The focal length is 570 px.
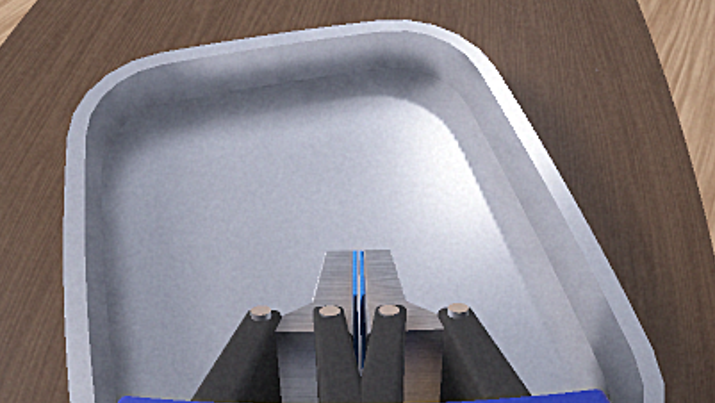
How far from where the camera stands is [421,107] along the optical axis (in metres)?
0.240

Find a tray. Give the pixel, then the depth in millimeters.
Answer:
(312, 170), 217 millimeters

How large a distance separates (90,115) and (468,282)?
0.151m

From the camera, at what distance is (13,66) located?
0.244 meters

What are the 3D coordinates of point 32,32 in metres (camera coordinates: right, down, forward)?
(-0.172, -0.087, 0.259)

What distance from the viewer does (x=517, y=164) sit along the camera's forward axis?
0.690 ft

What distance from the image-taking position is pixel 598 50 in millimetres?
279

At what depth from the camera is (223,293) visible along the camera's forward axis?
0.185 meters

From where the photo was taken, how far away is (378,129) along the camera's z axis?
231mm

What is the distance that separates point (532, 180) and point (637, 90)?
112 mm

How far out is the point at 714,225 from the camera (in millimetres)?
218

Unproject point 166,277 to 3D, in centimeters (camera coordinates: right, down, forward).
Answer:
(-6.5, 2.6, 18.7)

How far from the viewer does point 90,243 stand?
174 mm
